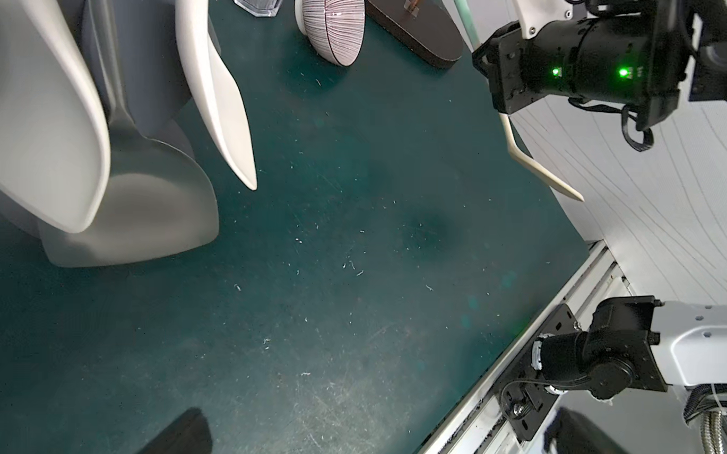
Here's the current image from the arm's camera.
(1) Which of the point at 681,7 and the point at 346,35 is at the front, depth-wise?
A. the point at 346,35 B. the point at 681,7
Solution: B
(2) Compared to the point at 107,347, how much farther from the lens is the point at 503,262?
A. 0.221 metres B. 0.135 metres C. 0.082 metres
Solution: A
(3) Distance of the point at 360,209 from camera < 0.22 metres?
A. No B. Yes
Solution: A
